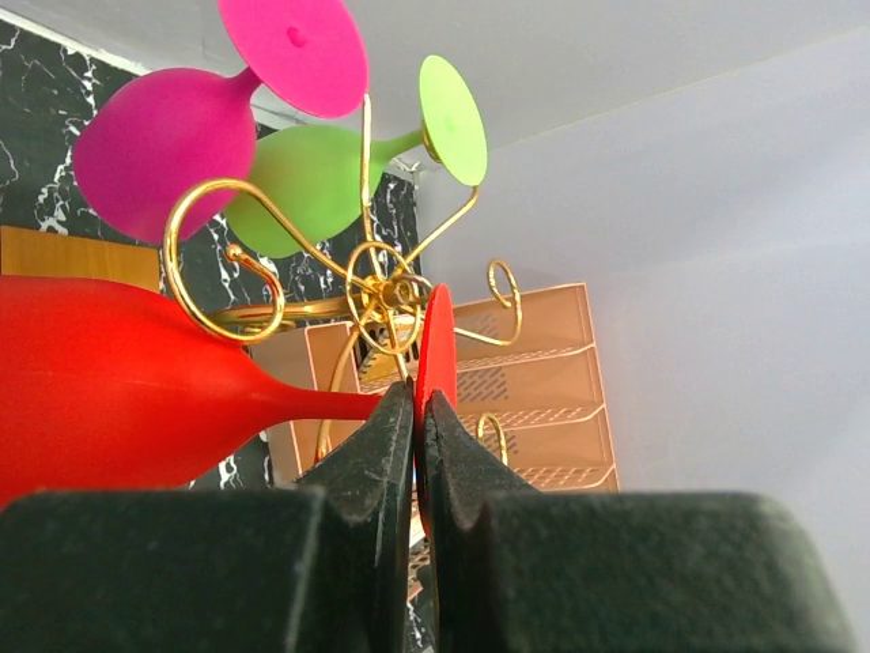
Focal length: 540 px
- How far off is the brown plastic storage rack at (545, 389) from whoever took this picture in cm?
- 72.8 centimetres
